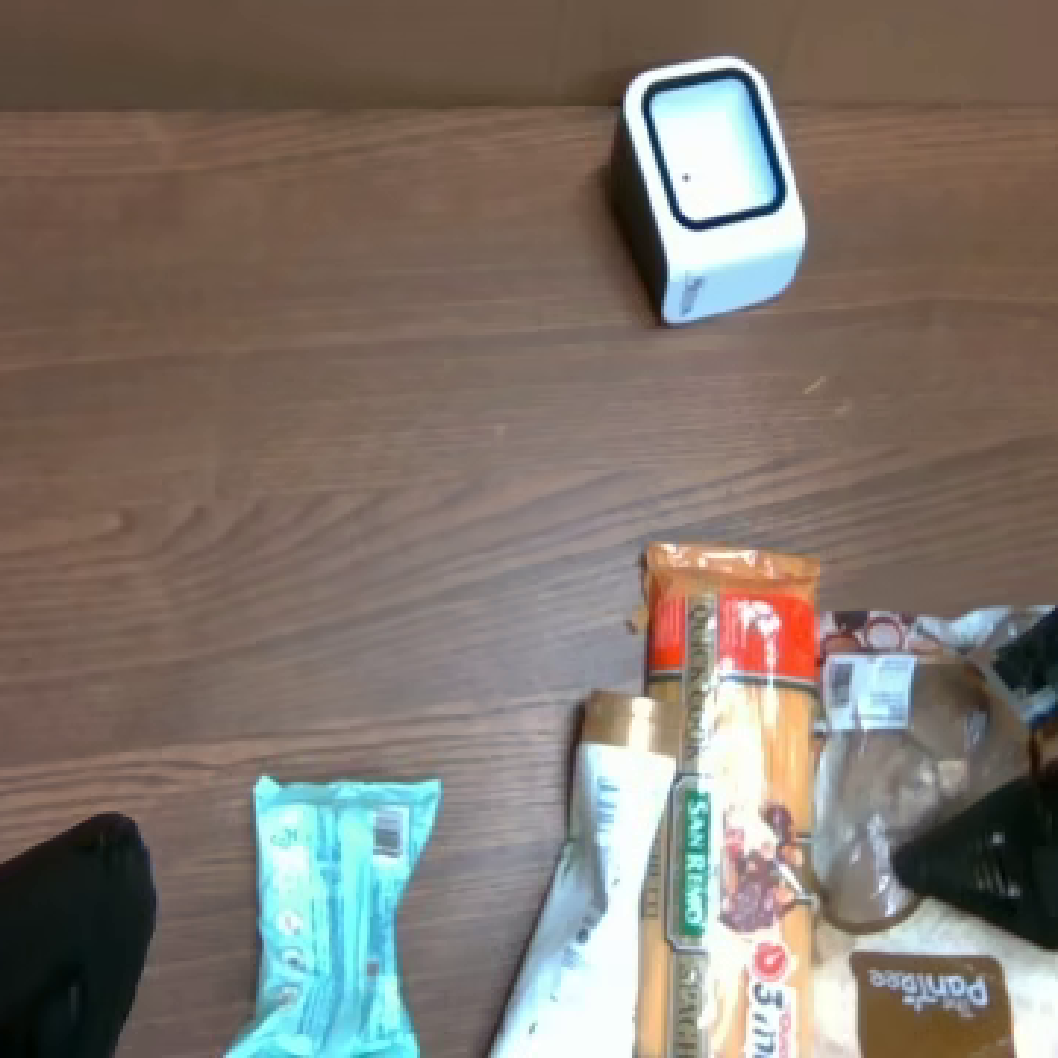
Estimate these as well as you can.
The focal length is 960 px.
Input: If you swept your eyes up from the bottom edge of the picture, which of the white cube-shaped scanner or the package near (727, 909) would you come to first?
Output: The package.
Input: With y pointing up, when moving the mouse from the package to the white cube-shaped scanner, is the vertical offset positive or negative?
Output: Positive.
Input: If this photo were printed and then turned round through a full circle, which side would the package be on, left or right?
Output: Right.
